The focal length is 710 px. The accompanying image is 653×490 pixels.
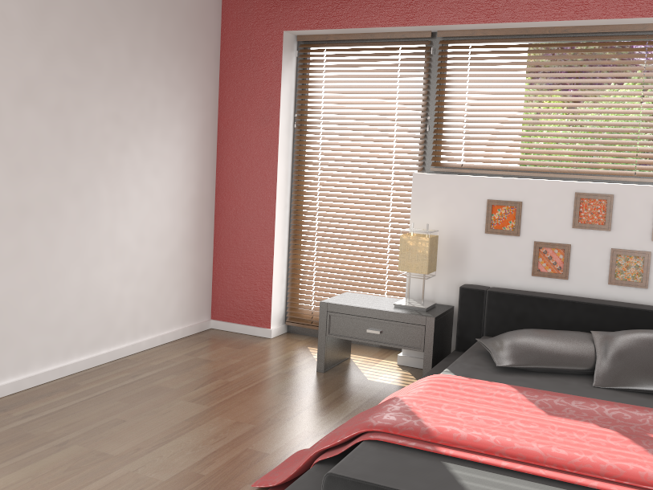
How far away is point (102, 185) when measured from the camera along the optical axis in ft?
13.3

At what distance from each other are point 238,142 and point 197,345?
1419mm

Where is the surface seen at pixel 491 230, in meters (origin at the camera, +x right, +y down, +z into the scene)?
(0.96, -0.08, 4.16)

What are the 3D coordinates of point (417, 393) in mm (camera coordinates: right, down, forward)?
(365, 596, 2877)

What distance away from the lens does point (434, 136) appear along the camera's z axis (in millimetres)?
4559

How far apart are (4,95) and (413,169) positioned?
2.45 m

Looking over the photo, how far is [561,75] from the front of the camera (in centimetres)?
420

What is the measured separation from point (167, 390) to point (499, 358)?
5.64ft

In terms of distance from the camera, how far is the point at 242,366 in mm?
4269

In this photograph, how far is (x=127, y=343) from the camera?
4387 mm

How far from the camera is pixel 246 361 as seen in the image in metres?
4.39

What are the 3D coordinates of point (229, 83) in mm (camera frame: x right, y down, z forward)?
(-680, -1127, 4965)

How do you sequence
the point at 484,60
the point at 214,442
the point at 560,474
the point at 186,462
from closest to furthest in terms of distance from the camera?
the point at 560,474
the point at 186,462
the point at 214,442
the point at 484,60

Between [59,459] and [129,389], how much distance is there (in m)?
0.89

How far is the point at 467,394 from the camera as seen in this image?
113 inches

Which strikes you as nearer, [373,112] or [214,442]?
[214,442]

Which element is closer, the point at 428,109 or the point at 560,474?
the point at 560,474

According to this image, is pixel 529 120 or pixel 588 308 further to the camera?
pixel 529 120

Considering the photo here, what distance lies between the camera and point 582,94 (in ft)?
13.6

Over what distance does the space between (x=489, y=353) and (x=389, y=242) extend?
51.0 inches

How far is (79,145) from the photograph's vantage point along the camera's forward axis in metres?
3.87

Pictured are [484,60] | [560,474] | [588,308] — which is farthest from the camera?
[484,60]

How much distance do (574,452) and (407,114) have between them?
2808mm
